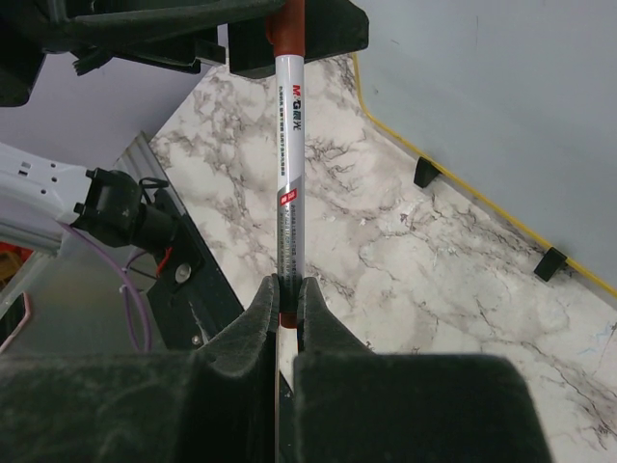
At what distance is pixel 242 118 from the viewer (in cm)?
59.9

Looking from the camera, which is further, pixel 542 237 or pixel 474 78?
pixel 542 237

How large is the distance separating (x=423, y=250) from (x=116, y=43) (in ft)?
1.007

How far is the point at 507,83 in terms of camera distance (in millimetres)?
246

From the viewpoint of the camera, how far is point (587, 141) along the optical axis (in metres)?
0.219

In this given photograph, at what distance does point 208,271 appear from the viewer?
20.35 inches

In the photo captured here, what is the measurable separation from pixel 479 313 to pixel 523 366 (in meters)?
0.051

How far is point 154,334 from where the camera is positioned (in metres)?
0.527

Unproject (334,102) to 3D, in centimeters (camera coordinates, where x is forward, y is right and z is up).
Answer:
(50.2, 3.0, 17.5)

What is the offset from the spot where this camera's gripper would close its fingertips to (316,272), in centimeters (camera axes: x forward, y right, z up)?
(27.7, 1.2, -2.3)

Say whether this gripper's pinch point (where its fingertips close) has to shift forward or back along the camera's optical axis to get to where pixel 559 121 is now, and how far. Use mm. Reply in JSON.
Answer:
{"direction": "forward", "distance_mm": 79}

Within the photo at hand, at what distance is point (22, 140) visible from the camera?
66.0cm

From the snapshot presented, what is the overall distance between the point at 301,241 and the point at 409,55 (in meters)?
0.252

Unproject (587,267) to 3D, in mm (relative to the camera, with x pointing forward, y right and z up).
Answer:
(271, 200, -24)

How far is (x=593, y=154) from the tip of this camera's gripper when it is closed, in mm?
198

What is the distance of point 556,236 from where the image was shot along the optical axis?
0.926 ft

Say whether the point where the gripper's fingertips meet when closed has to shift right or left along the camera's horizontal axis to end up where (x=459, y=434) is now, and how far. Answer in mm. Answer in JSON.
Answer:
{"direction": "right", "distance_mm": 18}

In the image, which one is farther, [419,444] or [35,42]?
[35,42]

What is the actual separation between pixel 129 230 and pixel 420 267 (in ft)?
1.220

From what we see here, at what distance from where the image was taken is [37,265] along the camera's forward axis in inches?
31.35

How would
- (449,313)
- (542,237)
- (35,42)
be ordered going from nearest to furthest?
(35,42), (542,237), (449,313)

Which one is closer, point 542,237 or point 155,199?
point 542,237

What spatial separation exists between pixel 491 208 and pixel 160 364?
364mm

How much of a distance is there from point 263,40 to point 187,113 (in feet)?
1.887

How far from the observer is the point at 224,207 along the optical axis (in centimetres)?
54.7

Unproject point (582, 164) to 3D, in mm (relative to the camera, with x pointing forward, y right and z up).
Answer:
(231, 168, 43)

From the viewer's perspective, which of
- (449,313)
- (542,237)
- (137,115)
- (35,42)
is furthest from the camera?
(137,115)
